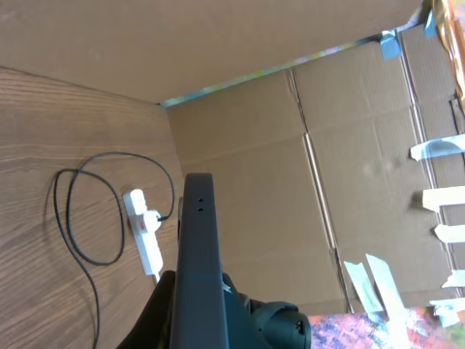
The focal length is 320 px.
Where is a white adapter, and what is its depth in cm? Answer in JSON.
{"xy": [144, 217], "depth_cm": 73.1}
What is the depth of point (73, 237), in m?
0.575
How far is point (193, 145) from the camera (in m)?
1.118
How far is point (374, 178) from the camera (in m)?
0.956
